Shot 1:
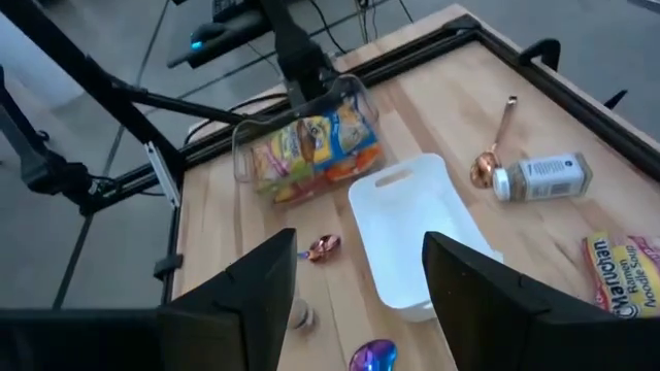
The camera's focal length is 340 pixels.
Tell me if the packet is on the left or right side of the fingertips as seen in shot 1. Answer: right
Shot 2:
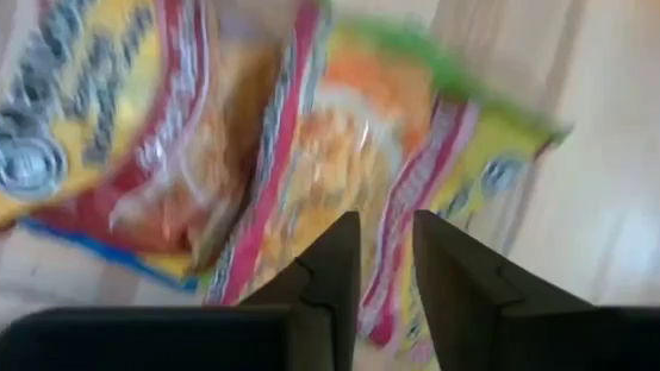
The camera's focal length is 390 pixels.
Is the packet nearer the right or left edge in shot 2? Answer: left
